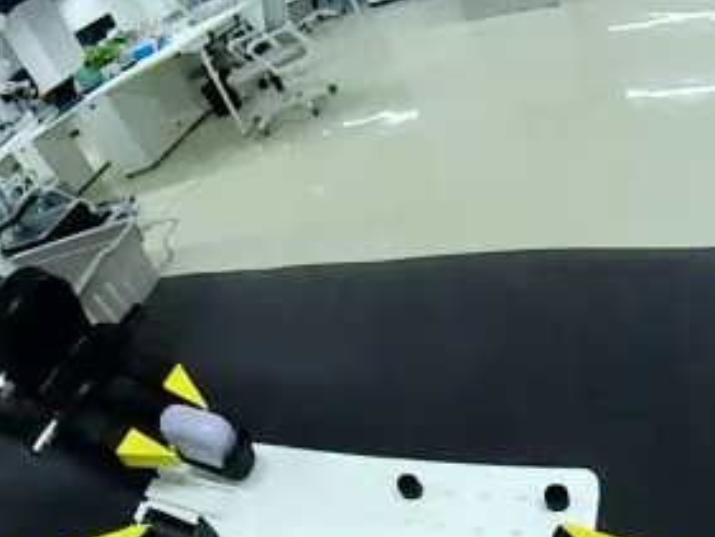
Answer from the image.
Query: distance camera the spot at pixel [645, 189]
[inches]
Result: roughly 62.5 inches
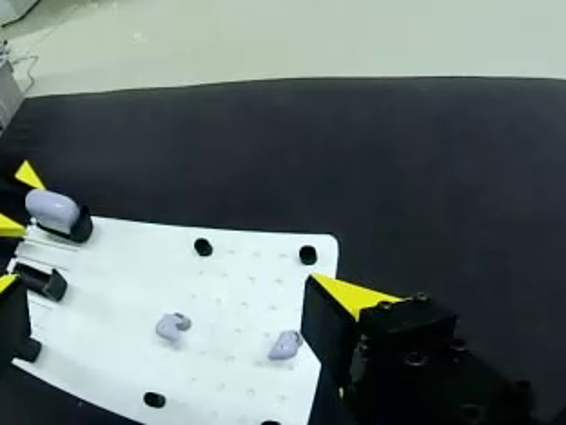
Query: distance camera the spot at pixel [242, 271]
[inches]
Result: roughly 11.0 inches
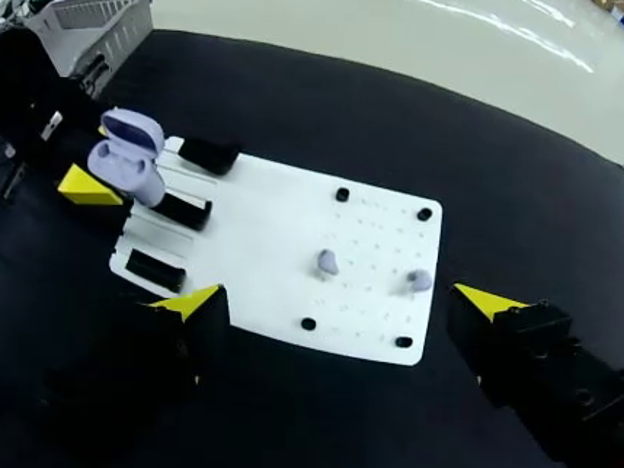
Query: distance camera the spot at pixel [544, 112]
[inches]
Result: roughly 51.8 inches
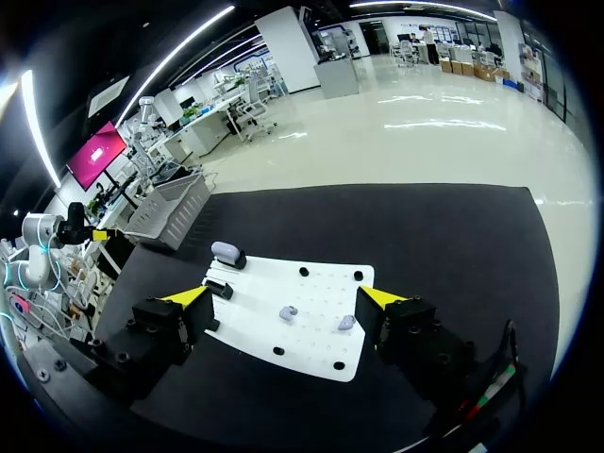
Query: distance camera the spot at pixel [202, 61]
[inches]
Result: roughly 169.6 inches
